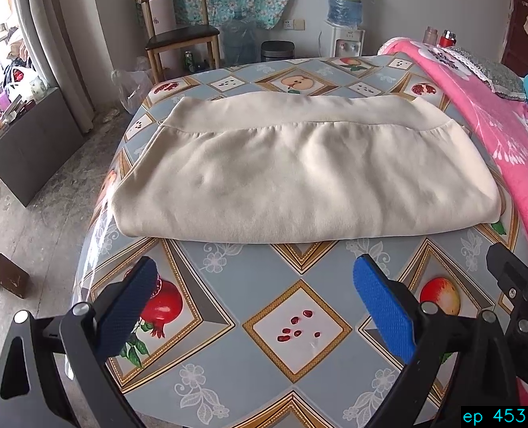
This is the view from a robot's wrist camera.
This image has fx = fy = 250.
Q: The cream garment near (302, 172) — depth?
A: Roughly 26.4 cm from the viewpoint.
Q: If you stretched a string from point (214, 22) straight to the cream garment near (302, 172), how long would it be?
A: Looks like 183.8 cm.
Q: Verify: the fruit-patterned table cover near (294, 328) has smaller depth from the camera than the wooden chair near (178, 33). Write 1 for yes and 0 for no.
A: 1
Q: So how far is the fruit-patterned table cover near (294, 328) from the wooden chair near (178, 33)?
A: 149.5 cm or so.
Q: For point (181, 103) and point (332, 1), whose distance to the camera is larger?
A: point (332, 1)
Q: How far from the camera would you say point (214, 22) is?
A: The camera is 140.2 cm from point (214, 22).
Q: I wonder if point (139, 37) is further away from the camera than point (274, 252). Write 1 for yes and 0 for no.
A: 1
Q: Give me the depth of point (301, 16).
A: Close to 141.0 cm.
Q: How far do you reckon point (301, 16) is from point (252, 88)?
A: ~161.5 cm
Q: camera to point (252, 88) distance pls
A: About 44.1 cm.
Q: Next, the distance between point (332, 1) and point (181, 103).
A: Around 168.7 cm.
